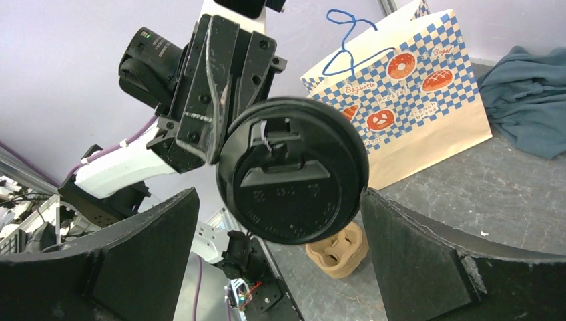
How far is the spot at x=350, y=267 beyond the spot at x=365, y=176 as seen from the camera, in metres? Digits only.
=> 0.365
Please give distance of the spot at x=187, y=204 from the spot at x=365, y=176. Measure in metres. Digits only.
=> 0.093
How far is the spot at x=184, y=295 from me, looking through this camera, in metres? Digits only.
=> 0.813
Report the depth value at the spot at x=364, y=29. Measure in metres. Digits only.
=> 0.864
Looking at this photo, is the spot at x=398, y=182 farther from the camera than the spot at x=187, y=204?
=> yes
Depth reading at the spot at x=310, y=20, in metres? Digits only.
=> 0.798
